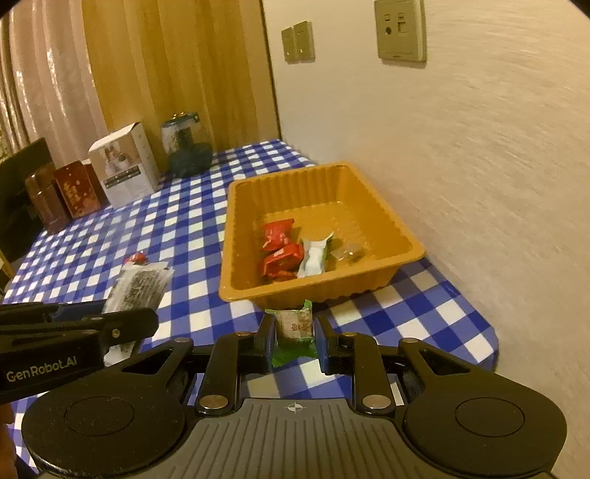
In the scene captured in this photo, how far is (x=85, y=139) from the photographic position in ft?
4.022

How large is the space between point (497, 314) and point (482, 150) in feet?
0.580

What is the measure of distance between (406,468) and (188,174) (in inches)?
29.65

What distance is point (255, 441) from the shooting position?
4.3cm

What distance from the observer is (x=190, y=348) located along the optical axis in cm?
8.2

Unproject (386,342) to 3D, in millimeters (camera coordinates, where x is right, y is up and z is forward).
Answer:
(95, -105, 261)

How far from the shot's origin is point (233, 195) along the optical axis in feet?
1.402

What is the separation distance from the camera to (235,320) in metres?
0.312

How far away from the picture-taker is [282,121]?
79.0 centimetres

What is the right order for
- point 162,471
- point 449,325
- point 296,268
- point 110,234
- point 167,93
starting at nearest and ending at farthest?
point 162,471 < point 449,325 < point 296,268 < point 110,234 < point 167,93

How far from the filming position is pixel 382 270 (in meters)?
0.282

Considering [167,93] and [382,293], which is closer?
[382,293]

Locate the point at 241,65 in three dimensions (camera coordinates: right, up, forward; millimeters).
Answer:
(-153, 503, 677)

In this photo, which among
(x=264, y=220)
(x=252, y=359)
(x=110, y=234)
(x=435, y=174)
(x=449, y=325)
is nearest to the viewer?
(x=252, y=359)

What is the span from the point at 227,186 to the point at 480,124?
20.45 inches

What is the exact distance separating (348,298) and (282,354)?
198mm

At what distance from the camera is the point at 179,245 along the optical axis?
453mm

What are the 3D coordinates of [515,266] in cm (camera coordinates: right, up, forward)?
(21.6, -2.3, 20.7)

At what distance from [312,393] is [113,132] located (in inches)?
32.12

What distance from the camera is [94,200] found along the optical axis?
0.624 metres

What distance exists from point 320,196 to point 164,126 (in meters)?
0.453

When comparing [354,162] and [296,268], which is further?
[354,162]

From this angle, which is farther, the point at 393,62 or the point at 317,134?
the point at 317,134
